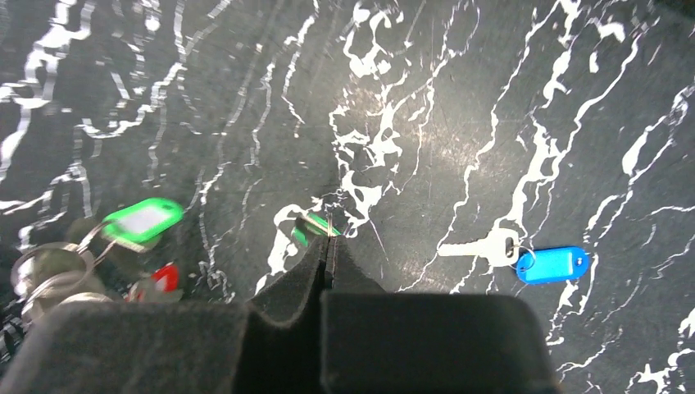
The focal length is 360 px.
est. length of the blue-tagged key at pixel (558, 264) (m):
0.050
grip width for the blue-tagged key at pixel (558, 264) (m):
0.023
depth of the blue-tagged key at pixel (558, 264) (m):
0.233
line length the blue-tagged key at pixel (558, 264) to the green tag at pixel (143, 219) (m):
0.267
